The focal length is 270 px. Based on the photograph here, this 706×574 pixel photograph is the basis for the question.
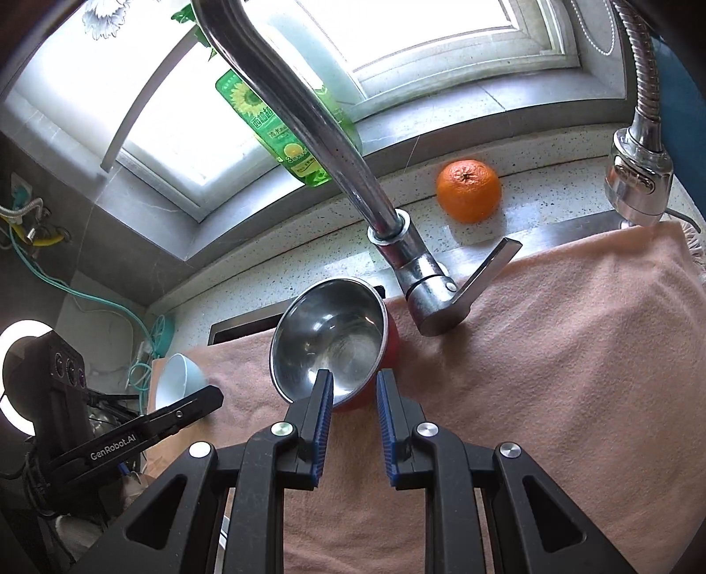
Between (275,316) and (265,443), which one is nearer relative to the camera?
(265,443)

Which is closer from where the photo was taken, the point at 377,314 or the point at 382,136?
the point at 377,314

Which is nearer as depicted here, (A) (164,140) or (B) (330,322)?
(B) (330,322)

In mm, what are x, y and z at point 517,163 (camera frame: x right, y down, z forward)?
(198, -175, 255)

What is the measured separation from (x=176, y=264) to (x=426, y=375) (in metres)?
0.522

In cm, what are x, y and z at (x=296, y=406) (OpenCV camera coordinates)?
(-2.2, 3.7, 9.5)

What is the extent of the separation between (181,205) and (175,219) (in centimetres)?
3.4

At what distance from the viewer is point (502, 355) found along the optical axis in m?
0.177

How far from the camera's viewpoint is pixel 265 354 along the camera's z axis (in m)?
0.310

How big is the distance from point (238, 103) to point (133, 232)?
0.354 meters

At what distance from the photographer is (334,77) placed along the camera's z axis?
0.951 feet

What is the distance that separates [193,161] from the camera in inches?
15.91

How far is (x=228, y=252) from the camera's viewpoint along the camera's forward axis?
0.446 meters

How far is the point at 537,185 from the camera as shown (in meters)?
0.248

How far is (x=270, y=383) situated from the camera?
0.936 feet

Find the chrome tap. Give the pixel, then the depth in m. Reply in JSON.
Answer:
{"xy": [353, 177], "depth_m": 0.146}

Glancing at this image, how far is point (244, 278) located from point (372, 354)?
0.342 metres

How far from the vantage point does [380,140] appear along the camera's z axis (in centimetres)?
28.8
